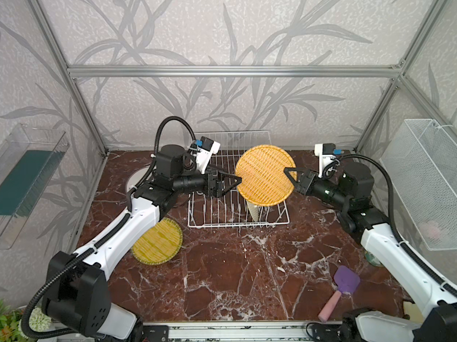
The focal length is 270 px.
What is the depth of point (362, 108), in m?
1.121
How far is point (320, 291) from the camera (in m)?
0.842
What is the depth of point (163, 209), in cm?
60.5
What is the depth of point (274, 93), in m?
1.068
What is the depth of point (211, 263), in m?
0.901
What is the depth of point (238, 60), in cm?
96.0
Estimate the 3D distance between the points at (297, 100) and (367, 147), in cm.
42.5
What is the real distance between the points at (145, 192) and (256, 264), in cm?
49.3
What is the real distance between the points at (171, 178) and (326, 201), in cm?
39.0
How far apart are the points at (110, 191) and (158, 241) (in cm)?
31.6
